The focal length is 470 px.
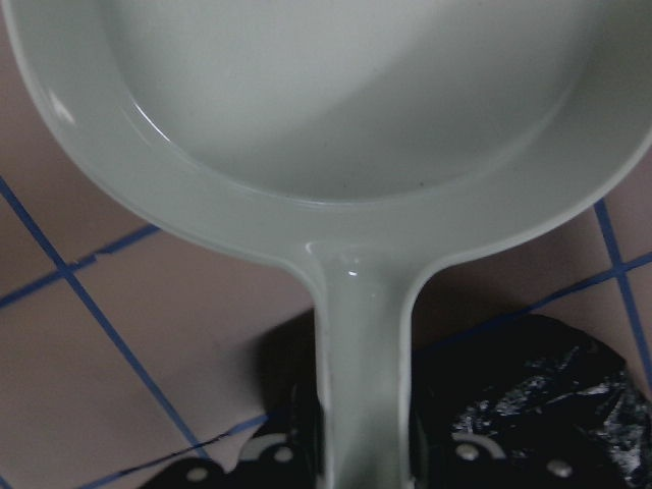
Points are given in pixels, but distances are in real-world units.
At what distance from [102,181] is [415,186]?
12.1 cm

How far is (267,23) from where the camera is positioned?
191 mm

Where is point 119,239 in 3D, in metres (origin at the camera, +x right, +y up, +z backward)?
(-0.197, 0.004, -0.447)

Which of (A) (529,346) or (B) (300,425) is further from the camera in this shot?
(A) (529,346)

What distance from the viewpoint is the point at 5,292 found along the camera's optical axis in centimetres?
46.7

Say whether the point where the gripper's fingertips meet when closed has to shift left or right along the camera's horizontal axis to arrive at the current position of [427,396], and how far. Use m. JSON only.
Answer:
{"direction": "right", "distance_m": 0.019}

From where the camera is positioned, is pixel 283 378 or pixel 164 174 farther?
pixel 283 378

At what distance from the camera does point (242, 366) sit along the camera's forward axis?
19.41 inches

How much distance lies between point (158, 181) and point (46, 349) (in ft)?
1.367

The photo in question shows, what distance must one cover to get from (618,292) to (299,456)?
448mm

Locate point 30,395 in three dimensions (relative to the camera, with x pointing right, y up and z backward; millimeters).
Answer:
(-320, -162, -506)

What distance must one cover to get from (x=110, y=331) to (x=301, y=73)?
0.388 meters

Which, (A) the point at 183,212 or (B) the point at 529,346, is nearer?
(A) the point at 183,212

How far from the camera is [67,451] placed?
0.532 meters

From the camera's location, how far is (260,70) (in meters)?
0.195

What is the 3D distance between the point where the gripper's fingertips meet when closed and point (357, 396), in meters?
0.019

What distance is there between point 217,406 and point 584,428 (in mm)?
353

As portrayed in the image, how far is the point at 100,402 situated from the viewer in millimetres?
508

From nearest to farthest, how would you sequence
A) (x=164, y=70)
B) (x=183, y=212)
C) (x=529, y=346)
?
1. (x=183, y=212)
2. (x=164, y=70)
3. (x=529, y=346)

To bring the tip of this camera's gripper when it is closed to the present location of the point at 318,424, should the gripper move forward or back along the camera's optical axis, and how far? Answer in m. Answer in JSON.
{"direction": "back", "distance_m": 0.018}

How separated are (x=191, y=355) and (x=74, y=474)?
218 millimetres

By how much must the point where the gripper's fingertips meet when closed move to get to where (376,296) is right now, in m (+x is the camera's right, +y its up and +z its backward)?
(0.004, 0.041, 0.008)

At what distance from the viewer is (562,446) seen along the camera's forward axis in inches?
15.46

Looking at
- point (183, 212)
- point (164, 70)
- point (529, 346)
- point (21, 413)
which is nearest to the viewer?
point (183, 212)

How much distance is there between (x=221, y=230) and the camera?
158mm

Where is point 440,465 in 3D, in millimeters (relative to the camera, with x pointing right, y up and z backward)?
(27, -53, -114)

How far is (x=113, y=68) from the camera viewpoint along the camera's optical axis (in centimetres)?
18.1
